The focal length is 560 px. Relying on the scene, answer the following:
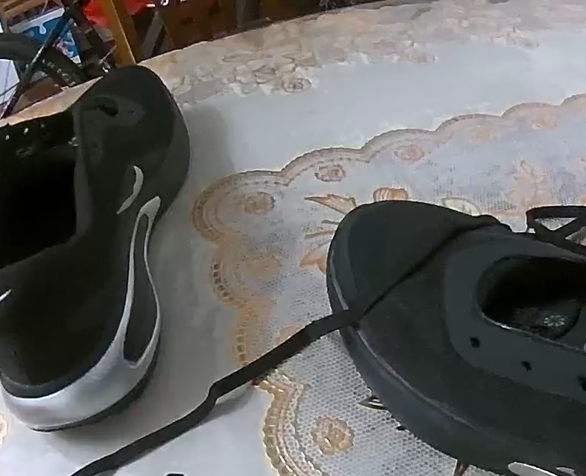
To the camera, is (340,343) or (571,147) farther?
(571,147)

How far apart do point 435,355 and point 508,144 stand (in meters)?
0.232

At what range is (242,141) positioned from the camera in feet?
1.389

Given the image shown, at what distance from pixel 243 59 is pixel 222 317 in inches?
11.99

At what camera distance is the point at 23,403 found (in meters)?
0.237

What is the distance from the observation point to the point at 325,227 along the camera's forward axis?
34.6 centimetres

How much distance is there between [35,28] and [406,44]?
141.9cm

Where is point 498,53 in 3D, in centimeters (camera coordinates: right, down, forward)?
(18.6, -18.2, 48.3)

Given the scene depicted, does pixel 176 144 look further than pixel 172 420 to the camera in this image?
Yes

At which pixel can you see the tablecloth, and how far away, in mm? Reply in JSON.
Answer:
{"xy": [494, 86], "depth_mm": 442}

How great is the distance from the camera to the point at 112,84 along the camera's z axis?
0.391 m

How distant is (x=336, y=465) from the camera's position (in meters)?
0.238

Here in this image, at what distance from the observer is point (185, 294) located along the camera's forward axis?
1.065 feet

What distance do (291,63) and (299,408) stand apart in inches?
13.48

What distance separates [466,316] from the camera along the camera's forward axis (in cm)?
20.6

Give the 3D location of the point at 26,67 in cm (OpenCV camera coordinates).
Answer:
(-66.7, -45.2, 124.5)

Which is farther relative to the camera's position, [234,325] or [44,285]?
[234,325]

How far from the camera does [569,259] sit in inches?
8.10
